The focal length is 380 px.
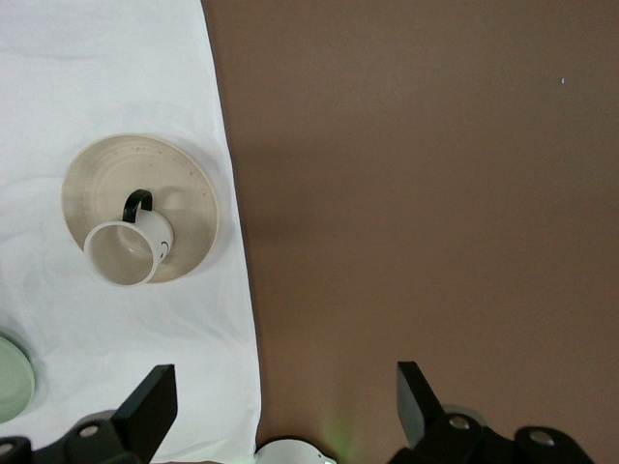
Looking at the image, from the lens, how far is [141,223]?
1.650 feet

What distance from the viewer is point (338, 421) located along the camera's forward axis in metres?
0.700

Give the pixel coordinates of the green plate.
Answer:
(13, 376)

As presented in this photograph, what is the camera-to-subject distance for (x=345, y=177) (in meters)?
0.556

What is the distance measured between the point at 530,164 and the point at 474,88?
144 millimetres

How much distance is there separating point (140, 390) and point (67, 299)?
605 millimetres

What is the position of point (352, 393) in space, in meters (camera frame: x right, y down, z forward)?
(0.074, 0.293, 0.680)

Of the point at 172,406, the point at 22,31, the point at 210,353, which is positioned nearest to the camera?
the point at 172,406

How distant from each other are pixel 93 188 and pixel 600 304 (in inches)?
32.87

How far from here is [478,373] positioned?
0.666 m

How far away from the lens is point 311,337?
0.642m

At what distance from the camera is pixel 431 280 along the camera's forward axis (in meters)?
0.609

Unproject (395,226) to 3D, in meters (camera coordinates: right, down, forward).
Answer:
(0.129, -0.011, 0.580)

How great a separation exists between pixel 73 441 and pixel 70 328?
25.51 inches

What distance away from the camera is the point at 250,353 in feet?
2.132

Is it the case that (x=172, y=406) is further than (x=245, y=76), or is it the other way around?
(x=245, y=76)

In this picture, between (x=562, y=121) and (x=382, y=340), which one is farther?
(x=382, y=340)

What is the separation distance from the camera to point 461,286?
61.2cm
